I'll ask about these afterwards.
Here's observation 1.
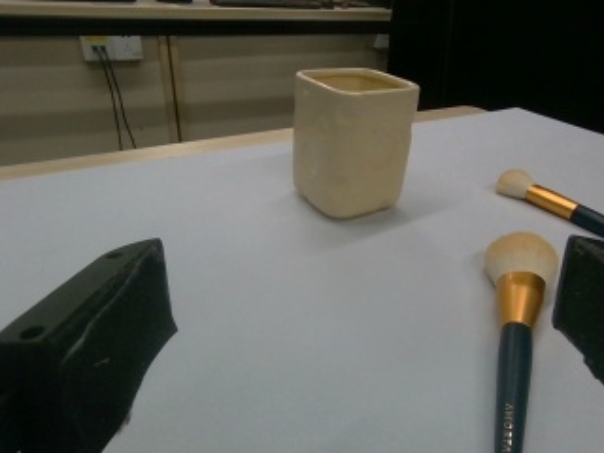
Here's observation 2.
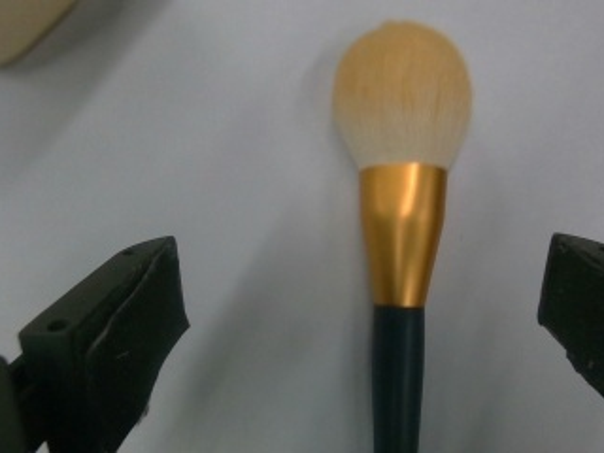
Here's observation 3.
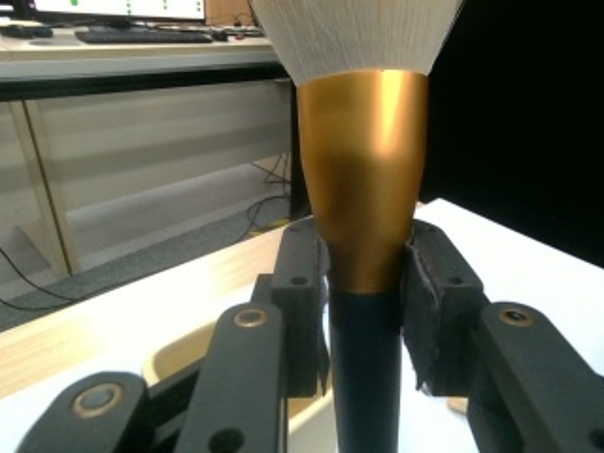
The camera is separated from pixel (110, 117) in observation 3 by 133.3 cm.
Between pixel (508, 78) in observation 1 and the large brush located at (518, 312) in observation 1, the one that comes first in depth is the large brush located at (518, 312) in observation 1.
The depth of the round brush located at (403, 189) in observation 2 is 12.8 cm.
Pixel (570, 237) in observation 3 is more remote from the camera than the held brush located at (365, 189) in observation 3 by 94.8 cm.
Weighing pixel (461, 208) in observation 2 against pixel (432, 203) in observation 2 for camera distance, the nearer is pixel (432, 203) in observation 2.
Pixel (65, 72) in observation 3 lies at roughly 89.7 cm from the camera.
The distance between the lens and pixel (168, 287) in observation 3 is 44.6 cm.
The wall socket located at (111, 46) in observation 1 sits 128.4 cm from the camera.
